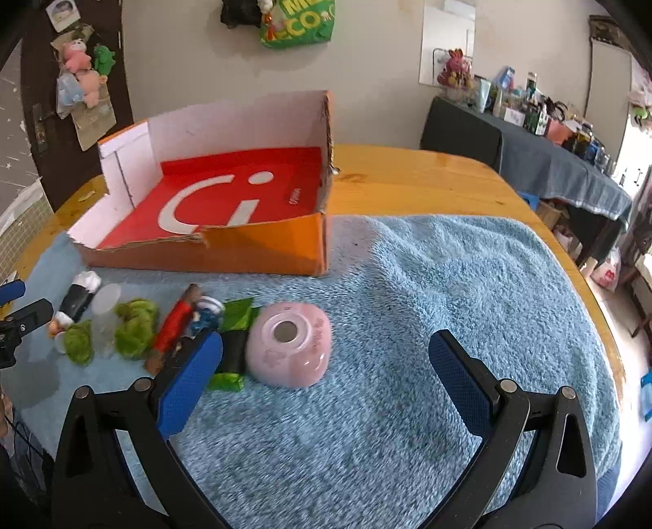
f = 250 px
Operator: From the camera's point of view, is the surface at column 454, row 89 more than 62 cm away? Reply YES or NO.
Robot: YES
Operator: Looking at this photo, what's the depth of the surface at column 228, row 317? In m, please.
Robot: 0.146 m
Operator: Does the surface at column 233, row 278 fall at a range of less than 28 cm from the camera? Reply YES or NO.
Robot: YES
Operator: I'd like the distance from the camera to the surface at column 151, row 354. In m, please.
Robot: 0.121 m
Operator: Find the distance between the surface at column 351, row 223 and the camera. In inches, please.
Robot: 8.9 in
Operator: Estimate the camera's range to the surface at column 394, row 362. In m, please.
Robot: 0.133 m
